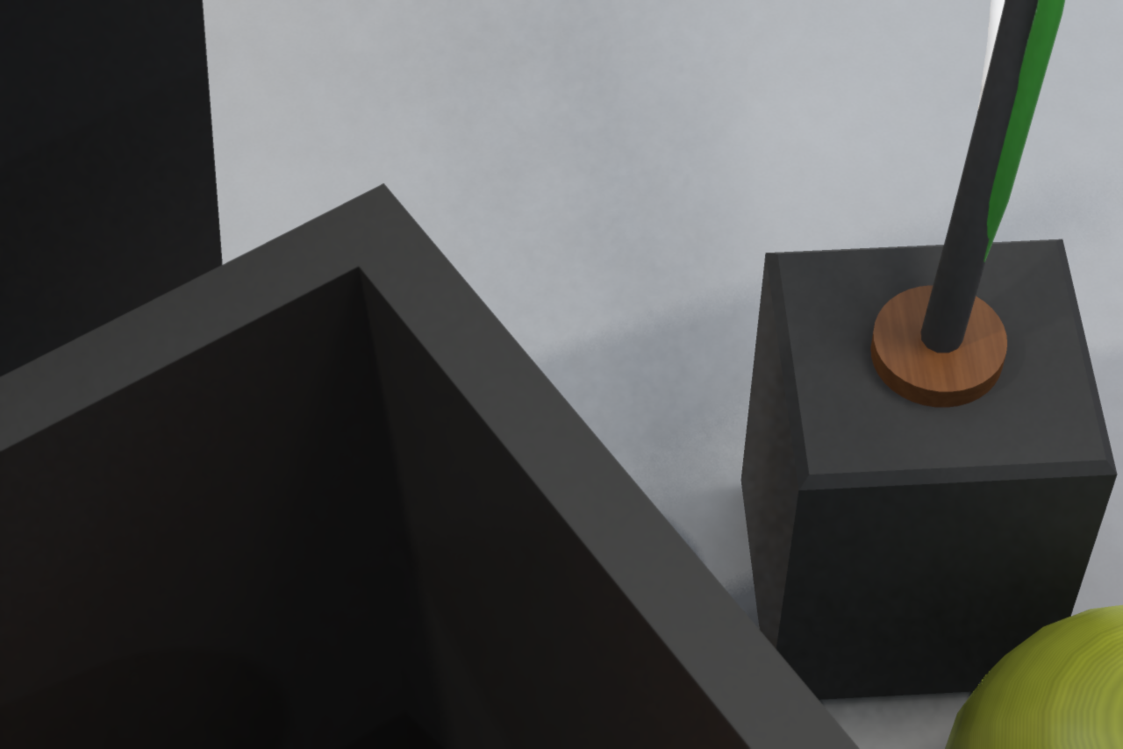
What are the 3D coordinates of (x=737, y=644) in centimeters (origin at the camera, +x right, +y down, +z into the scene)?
(2.3, 3.6, 32.8)

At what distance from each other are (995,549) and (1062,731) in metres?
0.047

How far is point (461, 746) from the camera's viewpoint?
1.478 feet

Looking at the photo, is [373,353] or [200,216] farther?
[200,216]

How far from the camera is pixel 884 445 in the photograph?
1.482 feet

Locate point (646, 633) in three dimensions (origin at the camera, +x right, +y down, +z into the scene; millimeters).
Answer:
(11, 35, 333)

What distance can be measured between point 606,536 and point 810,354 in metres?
0.135

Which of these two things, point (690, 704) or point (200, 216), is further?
point (200, 216)

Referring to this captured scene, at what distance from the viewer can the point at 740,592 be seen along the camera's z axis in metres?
0.530

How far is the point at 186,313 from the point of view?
36.0cm

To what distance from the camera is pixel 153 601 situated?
0.396 metres

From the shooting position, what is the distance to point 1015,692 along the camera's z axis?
445 millimetres

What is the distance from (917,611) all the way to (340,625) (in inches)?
4.68

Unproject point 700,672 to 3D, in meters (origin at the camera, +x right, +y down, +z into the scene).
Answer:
(0.018, 0.039, 0.325)

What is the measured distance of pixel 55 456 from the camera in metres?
0.354

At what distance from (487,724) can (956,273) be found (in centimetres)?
11.5

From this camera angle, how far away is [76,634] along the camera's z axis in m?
0.390

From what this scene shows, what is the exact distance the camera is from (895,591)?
0.479 m

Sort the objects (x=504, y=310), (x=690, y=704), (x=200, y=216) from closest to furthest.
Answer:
(x=690, y=704) < (x=200, y=216) < (x=504, y=310)

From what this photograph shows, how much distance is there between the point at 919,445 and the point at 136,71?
15.6 centimetres

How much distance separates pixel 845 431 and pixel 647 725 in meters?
0.117

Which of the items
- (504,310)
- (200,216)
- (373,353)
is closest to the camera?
(373,353)
